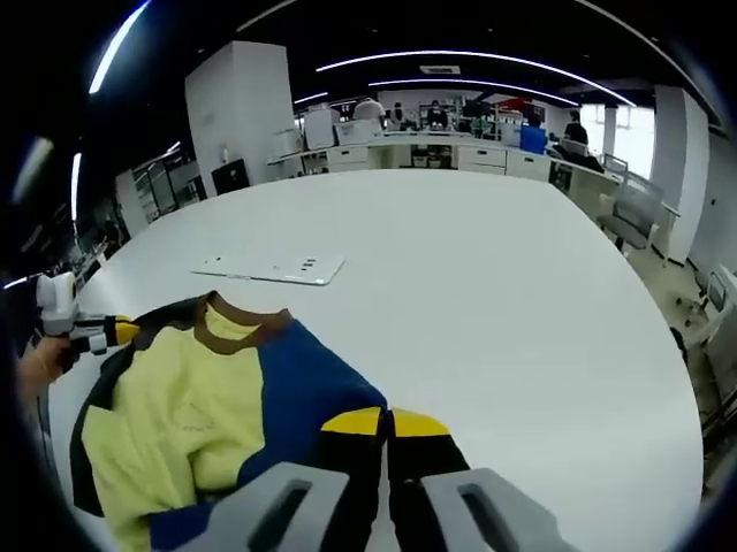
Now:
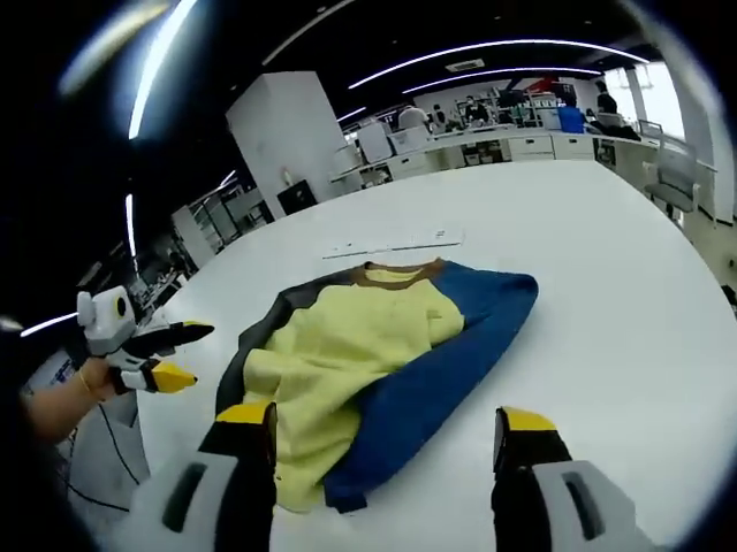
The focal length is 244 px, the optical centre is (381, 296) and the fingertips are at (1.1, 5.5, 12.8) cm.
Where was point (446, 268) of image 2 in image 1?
[286, 332]
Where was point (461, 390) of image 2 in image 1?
out of view
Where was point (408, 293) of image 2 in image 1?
[228, 366]
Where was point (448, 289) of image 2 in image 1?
[274, 373]
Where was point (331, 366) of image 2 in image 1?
[125, 471]
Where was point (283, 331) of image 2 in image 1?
[124, 379]
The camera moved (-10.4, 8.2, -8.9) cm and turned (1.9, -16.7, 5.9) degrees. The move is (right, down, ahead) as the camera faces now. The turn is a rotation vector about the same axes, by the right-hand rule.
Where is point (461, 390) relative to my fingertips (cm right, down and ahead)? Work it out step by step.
In image 1: out of view, so can't triangulate
Depth by eye ≈ 15.6 cm
Right of the camera ≈ 5.6 cm
Down from the camera ≈ 6.6 cm
From the fingertips = (right, down, depth) - fingertips = (5.6, 6.6, 15.6) - (1.1, 5.5, 12.8) = (4.5, 1.1, 2.8) cm
Is that point where the fingertips would close? no
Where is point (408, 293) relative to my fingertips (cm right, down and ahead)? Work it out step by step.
In image 1: (228, 366)
Lens distortion: too large to triangulate
Depth by eye ≈ 29.2 cm
Right of the camera = (x - centre x) · depth / focal length = (408 - 381) · 29.2 / 244 = 3.2 cm
Down from the camera = (y - centre y) · depth / focal length = (293 - 296) · 29.2 / 244 = -0.4 cm
From the fingertips = (right, down, depth) - fingertips = (3.2, -0.4, 29.2) - (1.1, 5.5, 12.8) = (2.1, -5.9, 16.4) cm
Is that point where the fingertips would close? no
